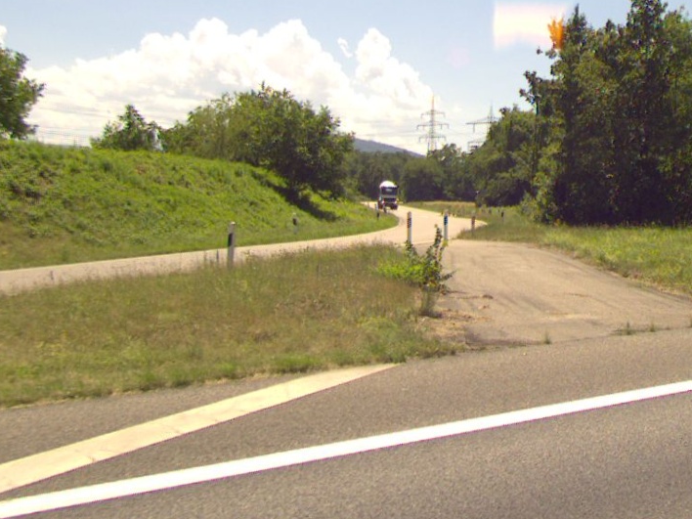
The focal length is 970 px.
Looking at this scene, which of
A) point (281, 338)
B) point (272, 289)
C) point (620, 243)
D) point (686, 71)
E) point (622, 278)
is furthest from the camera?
point (686, 71)

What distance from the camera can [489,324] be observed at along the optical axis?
1295 centimetres

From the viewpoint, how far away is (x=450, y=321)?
42.8 ft

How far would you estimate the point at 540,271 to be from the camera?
20.7 meters

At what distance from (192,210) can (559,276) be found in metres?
22.8

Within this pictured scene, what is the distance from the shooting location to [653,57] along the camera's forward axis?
40597mm

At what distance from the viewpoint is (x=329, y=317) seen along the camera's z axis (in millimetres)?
13806

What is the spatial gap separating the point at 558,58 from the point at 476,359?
32556 mm

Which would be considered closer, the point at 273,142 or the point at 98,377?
the point at 98,377

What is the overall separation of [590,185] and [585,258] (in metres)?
20.1

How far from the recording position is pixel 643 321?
1339 centimetres

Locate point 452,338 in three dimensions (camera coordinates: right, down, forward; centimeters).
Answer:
(122, 86, 1093)

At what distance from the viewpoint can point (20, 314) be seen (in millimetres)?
12537

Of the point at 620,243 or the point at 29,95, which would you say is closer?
the point at 620,243

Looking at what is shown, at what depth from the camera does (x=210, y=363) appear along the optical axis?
31.5 ft

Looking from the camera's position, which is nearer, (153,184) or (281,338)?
(281,338)

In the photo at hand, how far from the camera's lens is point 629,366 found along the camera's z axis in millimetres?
9518

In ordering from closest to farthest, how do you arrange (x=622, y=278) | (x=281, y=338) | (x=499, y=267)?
(x=281, y=338) < (x=622, y=278) < (x=499, y=267)

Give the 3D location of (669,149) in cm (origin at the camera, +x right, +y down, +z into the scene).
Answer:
(1432, -469, 4150)

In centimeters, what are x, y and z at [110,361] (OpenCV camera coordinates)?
(-247, 104, 1079)

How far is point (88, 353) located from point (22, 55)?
35.6 m

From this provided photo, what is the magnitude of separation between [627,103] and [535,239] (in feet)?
46.7

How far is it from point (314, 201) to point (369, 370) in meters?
51.2
